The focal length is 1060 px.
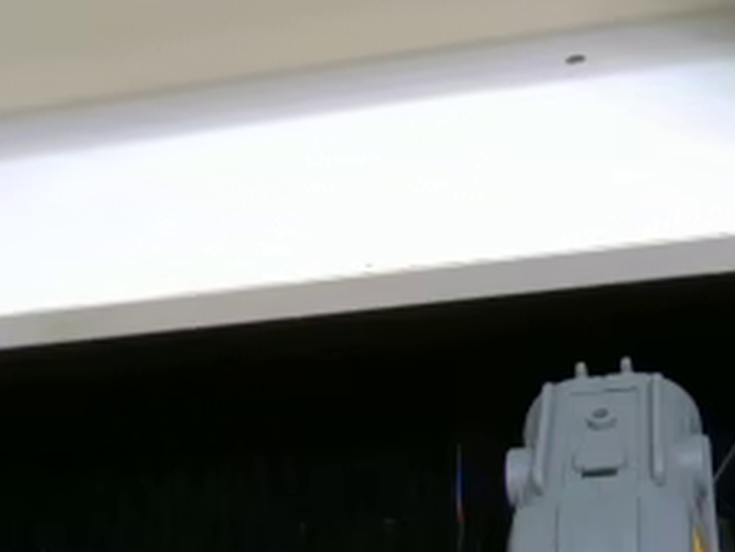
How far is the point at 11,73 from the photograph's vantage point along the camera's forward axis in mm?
517

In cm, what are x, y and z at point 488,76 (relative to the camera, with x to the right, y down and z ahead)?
(4.9, -7.8, 42.7)

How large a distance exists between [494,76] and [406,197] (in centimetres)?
10.3

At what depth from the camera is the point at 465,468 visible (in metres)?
0.363

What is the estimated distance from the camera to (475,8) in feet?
1.497

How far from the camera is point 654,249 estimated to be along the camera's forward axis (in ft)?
0.947

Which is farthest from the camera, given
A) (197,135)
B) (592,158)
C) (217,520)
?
(197,135)

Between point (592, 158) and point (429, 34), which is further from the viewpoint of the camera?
point (429, 34)

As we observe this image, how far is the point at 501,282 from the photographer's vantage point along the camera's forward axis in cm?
30.3

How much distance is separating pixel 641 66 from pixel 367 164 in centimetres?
11.4

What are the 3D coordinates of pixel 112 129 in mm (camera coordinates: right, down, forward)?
(-106, -62, 475)

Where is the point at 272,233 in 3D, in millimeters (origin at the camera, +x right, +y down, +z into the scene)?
(-29, -13, 347)

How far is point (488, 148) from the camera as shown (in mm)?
366

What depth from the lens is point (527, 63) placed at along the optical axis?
429mm

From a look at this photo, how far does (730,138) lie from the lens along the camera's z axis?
0.332 meters

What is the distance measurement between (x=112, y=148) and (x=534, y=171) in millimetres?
190

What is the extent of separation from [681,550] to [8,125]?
38.7cm

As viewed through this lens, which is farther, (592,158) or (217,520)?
(217,520)

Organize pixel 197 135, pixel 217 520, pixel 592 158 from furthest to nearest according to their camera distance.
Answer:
pixel 197 135
pixel 217 520
pixel 592 158

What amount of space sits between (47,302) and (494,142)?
156mm

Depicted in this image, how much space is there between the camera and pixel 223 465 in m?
0.398

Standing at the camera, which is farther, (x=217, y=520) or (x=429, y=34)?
(x=429, y=34)
